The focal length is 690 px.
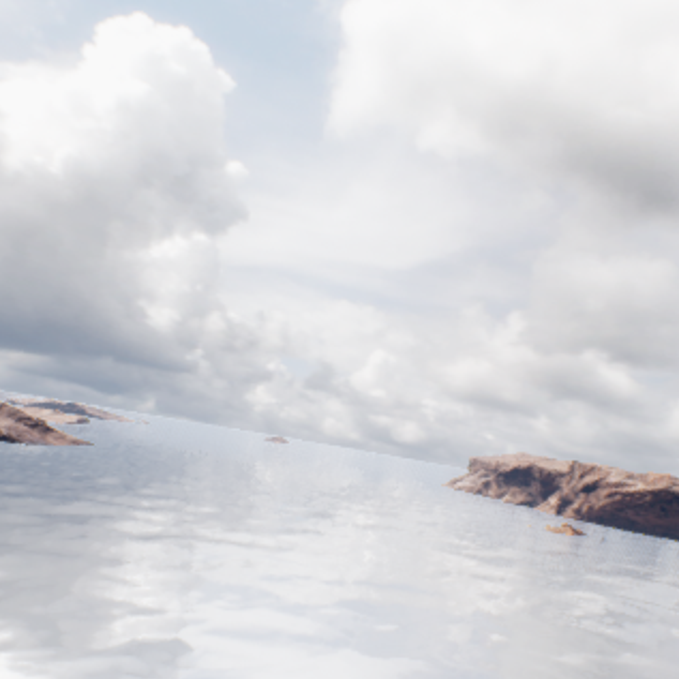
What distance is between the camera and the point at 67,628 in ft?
117

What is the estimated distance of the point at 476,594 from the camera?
62.3m

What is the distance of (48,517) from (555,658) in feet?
156

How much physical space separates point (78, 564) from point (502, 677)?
102 ft

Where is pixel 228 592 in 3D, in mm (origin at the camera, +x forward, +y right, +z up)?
(48507, -8176, -19008)

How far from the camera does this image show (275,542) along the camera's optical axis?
234ft

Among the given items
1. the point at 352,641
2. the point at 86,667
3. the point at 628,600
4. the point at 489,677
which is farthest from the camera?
the point at 628,600

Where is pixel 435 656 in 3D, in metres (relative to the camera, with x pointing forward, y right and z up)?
(41.48, 6.07, -20.45)

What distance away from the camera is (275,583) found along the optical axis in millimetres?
53537

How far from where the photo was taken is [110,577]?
47.3 m

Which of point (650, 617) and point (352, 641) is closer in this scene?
point (352, 641)

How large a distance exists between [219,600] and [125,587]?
6.45 metres

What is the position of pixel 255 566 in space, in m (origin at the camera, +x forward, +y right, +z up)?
(58.52, -7.38, -20.59)

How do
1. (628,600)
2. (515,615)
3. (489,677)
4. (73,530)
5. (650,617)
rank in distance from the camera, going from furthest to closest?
(628,600)
(650,617)
(73,530)
(515,615)
(489,677)

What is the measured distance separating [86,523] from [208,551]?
12983mm

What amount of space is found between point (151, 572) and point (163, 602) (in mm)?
7494

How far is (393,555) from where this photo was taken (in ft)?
248

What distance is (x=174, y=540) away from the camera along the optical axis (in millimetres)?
63485

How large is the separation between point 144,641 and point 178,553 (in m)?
23.3

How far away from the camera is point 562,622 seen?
56612 mm

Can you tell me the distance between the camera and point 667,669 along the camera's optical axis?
156ft

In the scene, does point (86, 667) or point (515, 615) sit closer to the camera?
point (86, 667)

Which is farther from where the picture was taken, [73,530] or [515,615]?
[73,530]
